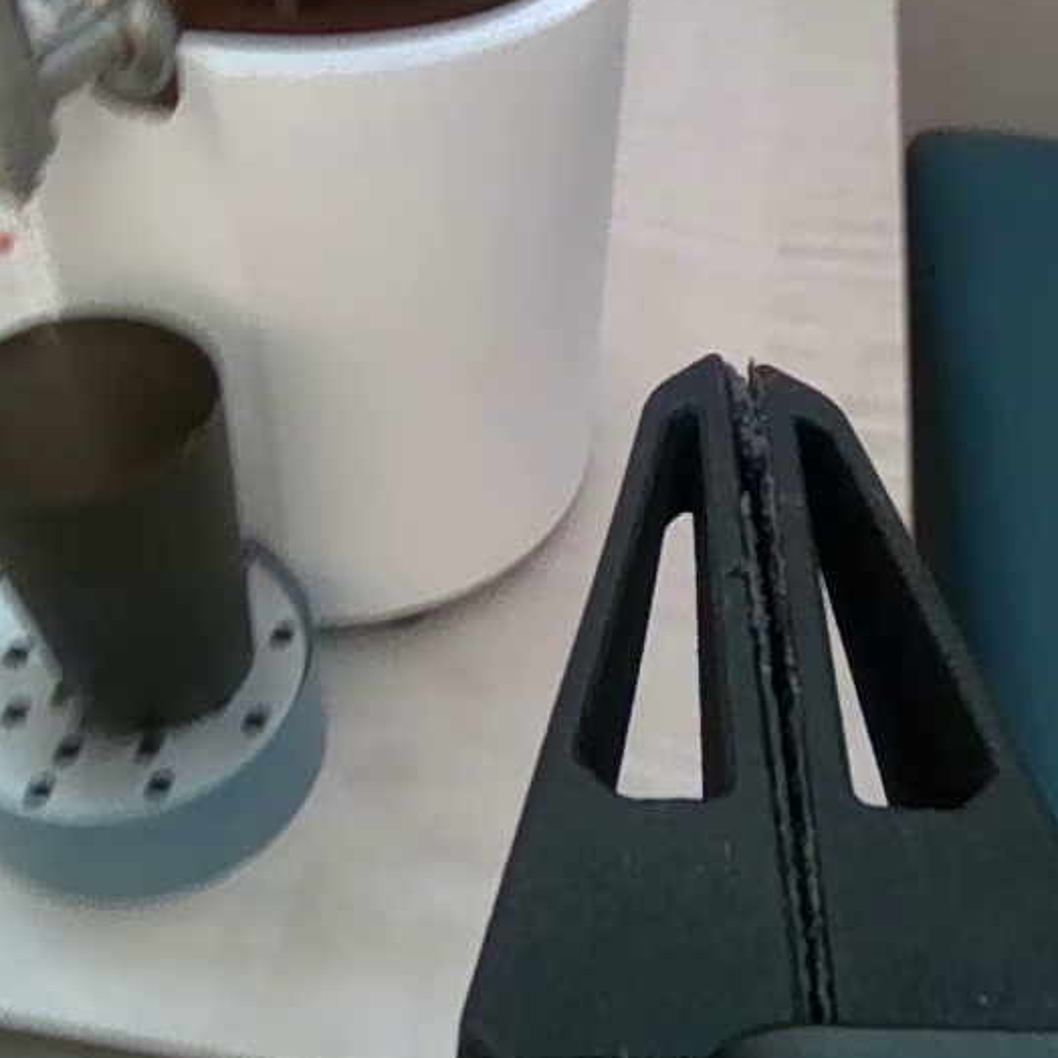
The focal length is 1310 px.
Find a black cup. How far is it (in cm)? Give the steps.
Location: (77, 410)
Endpoints: (58, 319), (119, 731)
Apparent size = √((119 − 58)² + (731 − 319)²) = 416 px
Real size ≈ 12.6 cm
Depth = focal length × real size / apparent size = 1310 × 12.6 / 416 = 39.7 cm
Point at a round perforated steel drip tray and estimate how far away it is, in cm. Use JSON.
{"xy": [114, 814], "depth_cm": 38.5}
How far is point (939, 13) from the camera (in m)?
1.358
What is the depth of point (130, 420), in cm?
39.1
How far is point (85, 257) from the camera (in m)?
0.402
